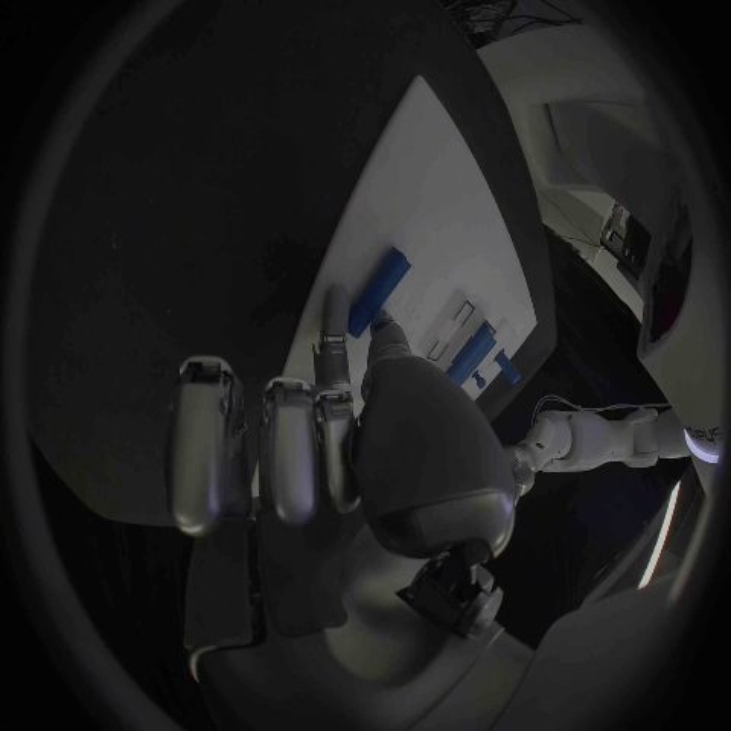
How do the blue peg near column 381, row 290 and the point at column 485, row 366 compare, which is closer to the camera? Answer: The blue peg near column 381, row 290.
Which is at a greater distance from the camera, the point at column 226, row 203 or the board near column 443, row 215? Answer: The board near column 443, row 215.
What distance is there between the board near column 443, row 215 and the blue peg near column 381, row 290? I need it in inches. Answer: Around 2.4 inches.
What's the camera depth reading for the point at column 209, row 168? I need it in inches. Answer: Around 2.4 inches.
What's farther from the viewpoint: the point at column 284, row 344 or the point at column 244, row 282? Answer: The point at column 284, row 344.
Please determine how far apart the point at column 226, row 203 and the point at column 332, row 218 are. I need it in inches. Answer: Around 2.2 inches.
How far from the camera would you say the point at column 332, row 218 is? I need it in inches. Answer: Around 3.9 inches.
Tell me the distance from the camera to the point at column 465, row 210. I need it in inches. Answer: Around 4.6 inches.
